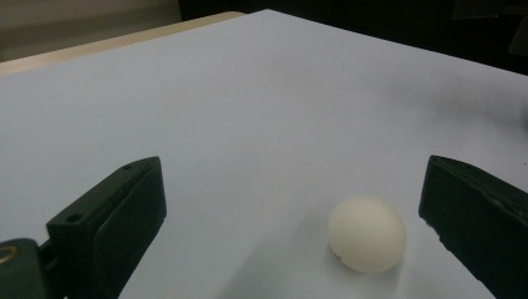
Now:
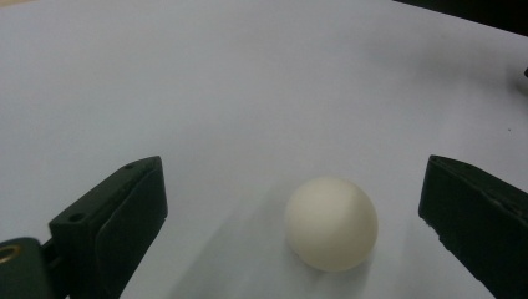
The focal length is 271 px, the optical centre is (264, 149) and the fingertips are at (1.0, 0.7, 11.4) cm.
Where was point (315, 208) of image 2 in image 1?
[354, 218]
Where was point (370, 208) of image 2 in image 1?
[399, 221]
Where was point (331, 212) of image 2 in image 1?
[368, 222]
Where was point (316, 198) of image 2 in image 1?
[354, 211]
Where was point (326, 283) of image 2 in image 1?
[364, 284]
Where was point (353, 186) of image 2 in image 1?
[384, 203]
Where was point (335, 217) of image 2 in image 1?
[371, 225]
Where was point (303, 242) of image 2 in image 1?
[344, 245]
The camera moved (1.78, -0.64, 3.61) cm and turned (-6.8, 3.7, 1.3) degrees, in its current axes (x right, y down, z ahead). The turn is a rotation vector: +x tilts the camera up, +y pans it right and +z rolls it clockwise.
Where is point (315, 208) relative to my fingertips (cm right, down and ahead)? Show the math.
Same point in image 1: (354, 218)
Lens distortion: small
Corrected for the turn = (354, 218) rotated by (6.8, -3.7, -1.3) degrees = (334, 182)
Shift in y = 182 − 208 = -26 px
Pixels from centre = 182 − 149 = 33 px
Depth = (focal length × move down − pixels from centre × move ahead) ÷ shift = (271 × (-0.64) − 33 × 3.61) ÷ (-26) = (-173.44 − 119.13) ÷ (-26) = -292.57 ÷ (-26) = 11.3 cm
Right of the camera = (x − centre x) × depth ÷ focal length = (315 − 264) × 11.3 ÷ 271 = 2.1 cm
Down from the camera = (y − centre y) × depth ÷ focal length = (208 − 149) × 11.3 ÷ 271 = 2.5 cm
Offset = (right, down, depth) − fingertips = (2.1, 2.5, 11.3) − (1.0, 0.7, 11.4) = (1.1, 1.8, -0.1) cm
Is that point where the fingertips would close? maybe
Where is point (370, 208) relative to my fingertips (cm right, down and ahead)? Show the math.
Same point in image 1: (399, 221)
Lens distortion: small
Corrected for the turn = (399, 221) rotated by (6.8, -3.7, -1.3) degrees = (376, 183)
Shift in y = 183 − 208 = -25 px
Pixels from centre = 183 − 149 = 34 px
Depth = (focal length × move down − pixels from centre × move ahead) ÷ shift = (271 × (-0.64) − 34 × 3.61) ÷ (-25) = (-173.44 − 122.74) ÷ (-25) = -296.18 ÷ (-25) = 11.8 cm
Right of the camera = (x − centre x) × depth ÷ focal length = (370 − 264) × 11.8 ÷ 271 = 4.6 cm
Down from the camera = (y − centre y) × depth ÷ focal length = (208 − 149) × 11.8 ÷ 271 = 2.6 cm
Offset = (right, down, depth) − fingertips = (4.6, 2.6, 11.8) − (1.0, 0.7, 11.4) = (3.6, 1.9, 0.4) cm
Is that point where the fingertips would close? no
